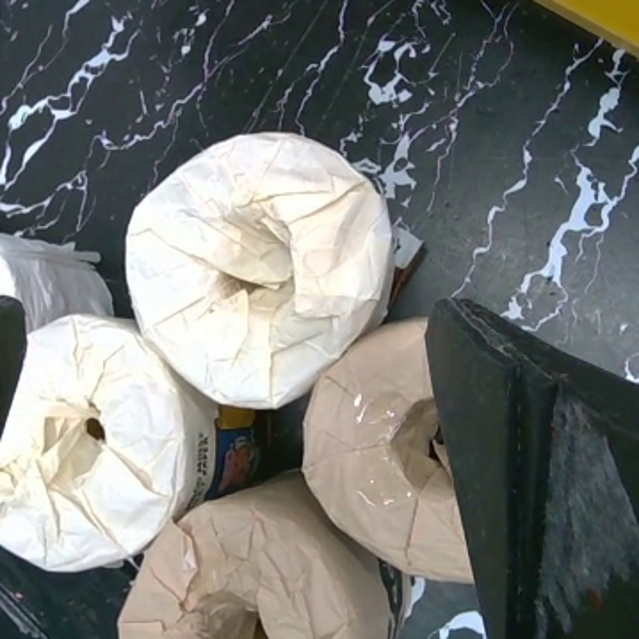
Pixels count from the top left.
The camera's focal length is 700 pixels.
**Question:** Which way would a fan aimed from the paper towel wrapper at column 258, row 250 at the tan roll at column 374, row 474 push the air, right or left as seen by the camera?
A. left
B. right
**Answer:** B.

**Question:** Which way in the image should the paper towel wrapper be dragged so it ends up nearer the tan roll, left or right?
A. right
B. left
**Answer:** A.

